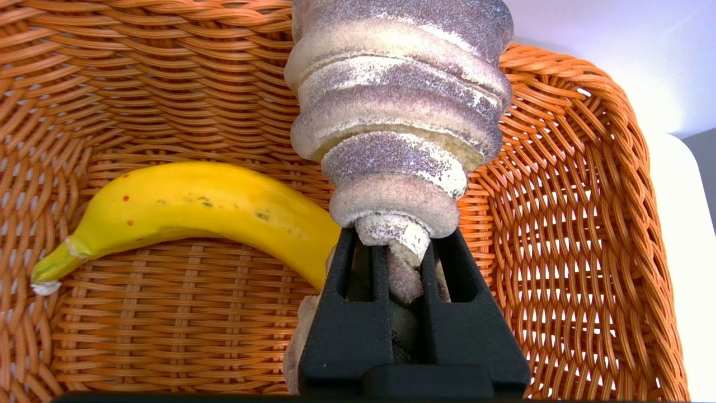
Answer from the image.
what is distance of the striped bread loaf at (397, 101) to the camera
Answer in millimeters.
83 millimeters.

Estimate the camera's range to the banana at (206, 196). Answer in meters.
0.152 meters.

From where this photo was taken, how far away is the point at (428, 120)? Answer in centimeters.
8.4 centimeters.

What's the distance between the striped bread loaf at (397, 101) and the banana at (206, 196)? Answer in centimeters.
10.2 centimeters.

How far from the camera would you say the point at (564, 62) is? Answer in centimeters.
16.5 centimeters.

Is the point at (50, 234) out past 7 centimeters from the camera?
Yes.

